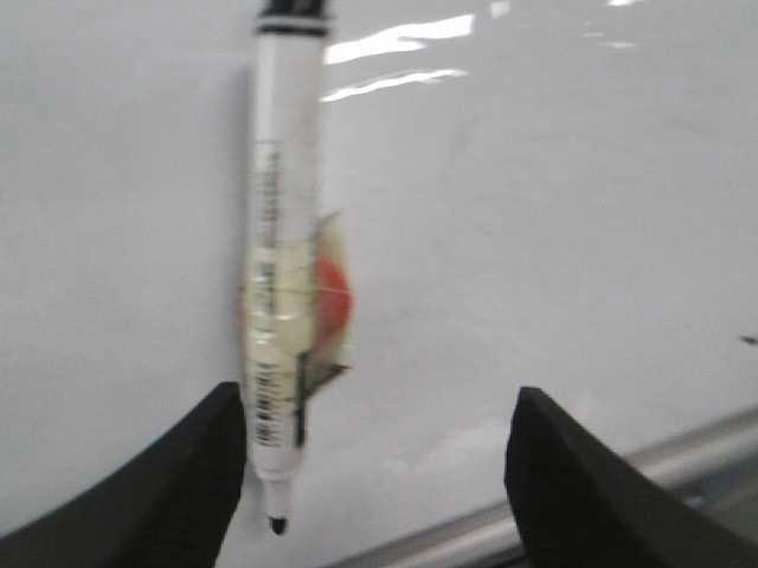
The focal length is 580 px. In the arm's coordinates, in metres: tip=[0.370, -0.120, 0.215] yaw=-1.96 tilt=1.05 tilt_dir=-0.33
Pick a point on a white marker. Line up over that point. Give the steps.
White marker: pixel (290, 30)
Where the gripper would land: (396, 562)
Error right in the image ≈ -0.018 m
Error up in the image ≈ 0.075 m
Image right, in the arm's axes = (cos(yaw), sin(yaw)) = (cos(-1.96), sin(-1.96)) = (-0.379, -0.925)
Image up, in the arm's axes = (-sin(yaw), cos(yaw)) = (0.925, -0.379)
Move = error right * image right + error up * image up = -0.018 * (-0.379, -0.925) + 0.075 * (0.925, -0.379) = (0.076, -0.012) m
Target = tip + move = (0.370, -0.120) + (0.076, -0.012) = (0.446, -0.132) m
Length of the move = sqrt(0.076^2 + (-0.012)^2) = 0.077 m
Lined up before the move (within 0.02 m)? 0.077 >= 0.02, so no
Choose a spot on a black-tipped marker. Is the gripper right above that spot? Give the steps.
Black-tipped marker: pixel (277, 523)
Where the gripper would land: (396, 562)
Error right in the image ≈ -0.034 m
Error up in the image ≈ 0.002 m
Image right, in the arm's axes = (cos(yaw), sin(yaw)) = (cos(-1.96), sin(-1.96)) = (-0.379, -0.925)
Image up, in the arm's axes = (-sin(yaw), cos(yaw)) = (0.925, -0.379)
Move = error right * image right + error up * image up = -0.034 * (-0.379, -0.925) + 0.002 * (0.925, -0.379) = (0.015, 0.031) m
Target = tip + move = (0.370, -0.120) + (0.015, 0.031) = (0.385, -0.089) m
Length of the move = sqrt(0.015^2 + 0.031^2) = 0.034 m
Lined up (within 0.02 m)? 0.034 >= 0.02, so no
